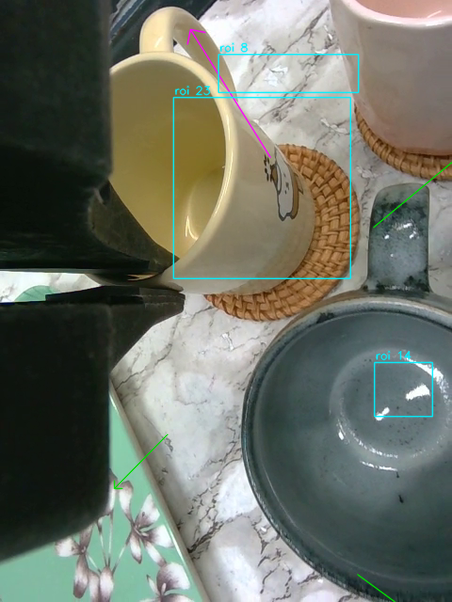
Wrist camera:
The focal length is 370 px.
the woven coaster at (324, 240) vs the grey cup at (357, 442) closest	grey cup
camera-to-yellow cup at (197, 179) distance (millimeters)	200
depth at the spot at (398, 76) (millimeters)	127
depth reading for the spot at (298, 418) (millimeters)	169
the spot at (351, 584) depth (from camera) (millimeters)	97
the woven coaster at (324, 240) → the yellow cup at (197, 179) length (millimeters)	77
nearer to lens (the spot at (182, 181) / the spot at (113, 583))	spot at (182, 181)
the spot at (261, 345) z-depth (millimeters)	215
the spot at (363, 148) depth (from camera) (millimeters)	204
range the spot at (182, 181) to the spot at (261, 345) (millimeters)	101
